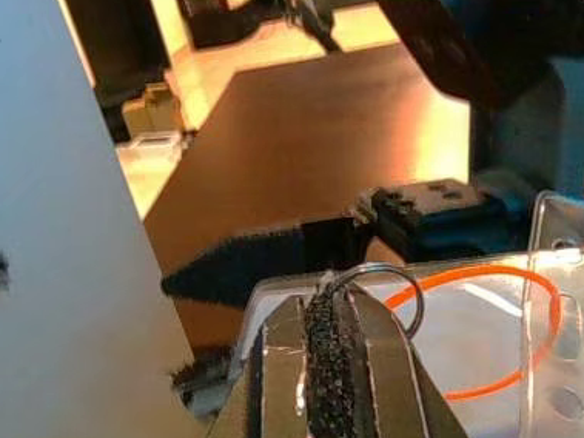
Can you see whether the spot at pixel (459, 71) or the spot at pixel (3, 230) is farther from the camera? Answer: spot at pixel (3, 230)
Which is closer to where the photo was taken from, the spot at pixel (510, 312) or the spot at pixel (552, 54)? Answer: spot at pixel (510, 312)
Camera-to-spot at pixel (25, 239) range? Give it in inches. Leave out the unit. Answer: 10.6
Quick check: how far is the spot at pixel (552, 54) from the spot at pixel (483, 57)? Give it in inches. Leave out the unit. Answer: 0.7
Tell me how far into the scene the spot at pixel (307, 431) sits, measured from the camera. Give it in inches. Leave out the unit. Answer: 2.9
distance camera the spot at pixel (483, 57)
Give it in inches. Leave out the unit. Answer: 7.2
For the log: distance between the spot at pixel (3, 230) and the spot at pixel (25, 239)? Give it in inches. Leave out the unit. Answer: 0.5
